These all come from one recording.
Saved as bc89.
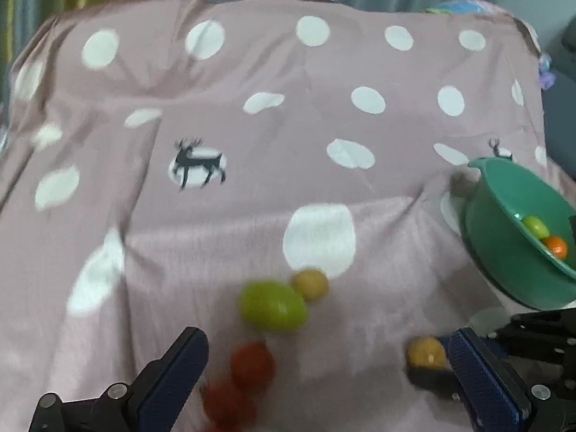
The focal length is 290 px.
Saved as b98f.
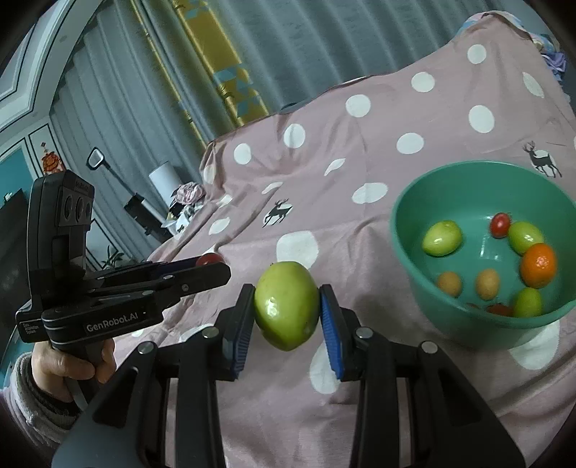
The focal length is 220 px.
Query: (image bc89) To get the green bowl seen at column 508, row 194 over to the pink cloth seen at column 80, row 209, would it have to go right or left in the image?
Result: Left.
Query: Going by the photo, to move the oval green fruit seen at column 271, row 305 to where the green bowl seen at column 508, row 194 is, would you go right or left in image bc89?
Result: Right.
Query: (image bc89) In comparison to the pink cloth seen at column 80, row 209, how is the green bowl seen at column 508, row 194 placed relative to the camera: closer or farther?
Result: Farther.
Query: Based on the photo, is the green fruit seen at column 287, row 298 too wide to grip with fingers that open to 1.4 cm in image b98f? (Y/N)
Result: Y.
